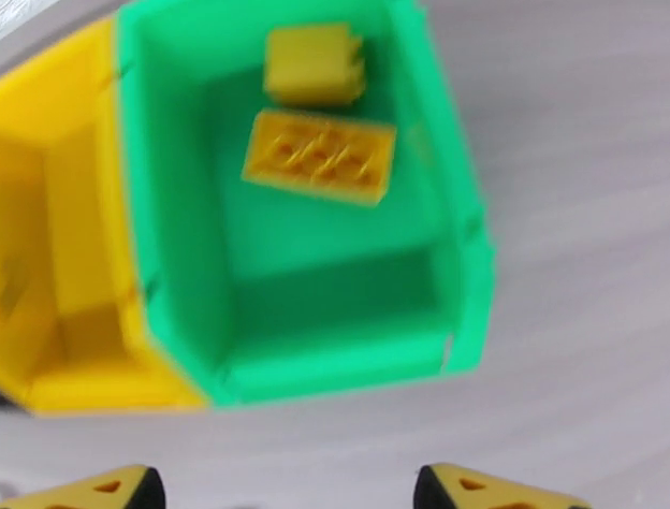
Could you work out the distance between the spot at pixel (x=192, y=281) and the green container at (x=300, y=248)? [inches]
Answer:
2.4 inches.
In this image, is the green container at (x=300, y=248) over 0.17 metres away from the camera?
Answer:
Yes.
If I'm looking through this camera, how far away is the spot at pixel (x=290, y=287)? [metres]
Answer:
0.220 metres.
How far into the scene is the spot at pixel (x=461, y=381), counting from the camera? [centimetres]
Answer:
21.0 centimetres.
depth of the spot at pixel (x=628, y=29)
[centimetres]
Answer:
20.3 centimetres.
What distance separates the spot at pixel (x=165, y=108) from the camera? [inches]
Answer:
7.0 inches.
